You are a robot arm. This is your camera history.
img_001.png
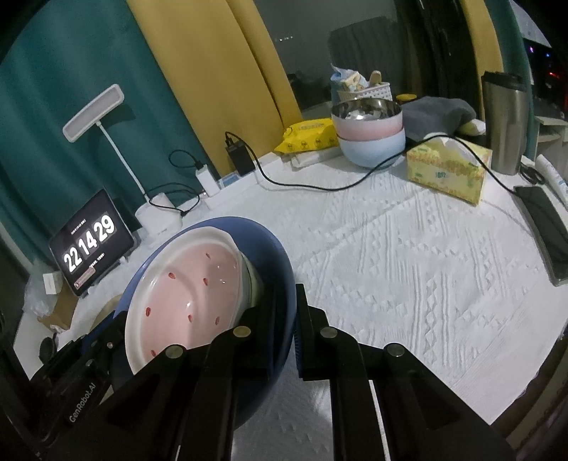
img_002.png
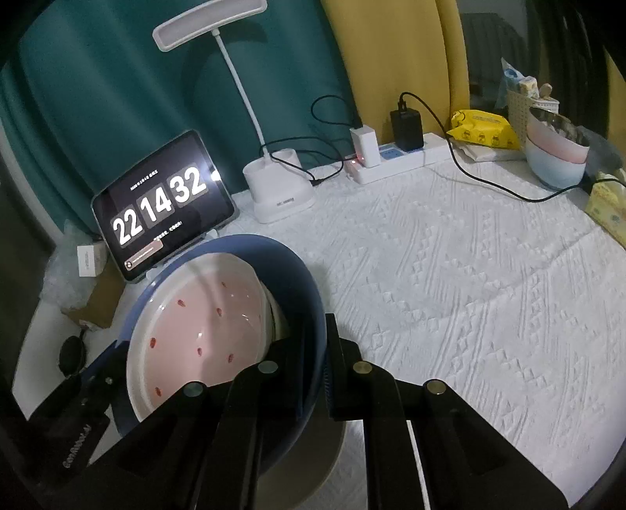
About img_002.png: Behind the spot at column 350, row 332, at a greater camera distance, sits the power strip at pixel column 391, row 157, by 5.6 inches.
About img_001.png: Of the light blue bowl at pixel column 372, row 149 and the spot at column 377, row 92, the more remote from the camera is the spot at column 377, row 92.
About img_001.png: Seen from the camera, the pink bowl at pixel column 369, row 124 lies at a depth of 10.2 inches.
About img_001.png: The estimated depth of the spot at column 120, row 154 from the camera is 13.8 inches.
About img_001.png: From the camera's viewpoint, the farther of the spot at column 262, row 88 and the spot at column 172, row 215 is the spot at column 172, row 215.
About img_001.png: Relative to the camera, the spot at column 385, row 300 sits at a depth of 7.2 inches.
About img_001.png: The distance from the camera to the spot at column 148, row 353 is 4.9 inches.
